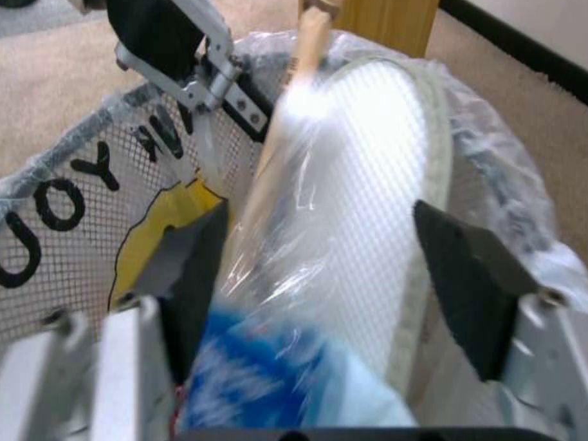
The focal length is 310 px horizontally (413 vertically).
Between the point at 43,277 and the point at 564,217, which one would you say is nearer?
the point at 43,277

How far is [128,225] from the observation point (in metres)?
0.19

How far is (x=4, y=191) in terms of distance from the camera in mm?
132

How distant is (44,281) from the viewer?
0.14 metres

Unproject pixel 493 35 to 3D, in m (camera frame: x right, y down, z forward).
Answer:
(0.615, -0.427, 0.942)

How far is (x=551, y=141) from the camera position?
70.3 centimetres

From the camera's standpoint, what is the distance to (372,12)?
0.75 meters

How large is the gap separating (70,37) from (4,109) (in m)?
0.27

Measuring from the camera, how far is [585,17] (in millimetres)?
759

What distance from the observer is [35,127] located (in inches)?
28.34

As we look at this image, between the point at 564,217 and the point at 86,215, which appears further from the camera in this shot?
the point at 564,217

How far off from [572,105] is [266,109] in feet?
3.06

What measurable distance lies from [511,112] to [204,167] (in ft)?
2.69

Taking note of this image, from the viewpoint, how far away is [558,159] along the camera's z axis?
2.205 ft

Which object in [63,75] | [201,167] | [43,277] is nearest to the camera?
[43,277]

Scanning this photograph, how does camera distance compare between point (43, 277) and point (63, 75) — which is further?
point (63, 75)

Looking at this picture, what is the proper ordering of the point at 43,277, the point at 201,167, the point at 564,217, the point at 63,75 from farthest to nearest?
1. the point at 63,75
2. the point at 564,217
3. the point at 201,167
4. the point at 43,277

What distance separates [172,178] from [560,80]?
1.04m

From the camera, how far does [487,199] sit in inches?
5.64

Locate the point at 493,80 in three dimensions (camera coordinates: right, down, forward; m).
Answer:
(0.533, -0.280, 0.819)

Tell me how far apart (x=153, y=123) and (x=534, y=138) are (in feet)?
2.73

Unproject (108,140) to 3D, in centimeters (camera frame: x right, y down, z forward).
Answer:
(-10.1, -3.3, 17.1)

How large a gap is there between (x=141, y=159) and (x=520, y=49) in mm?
1081
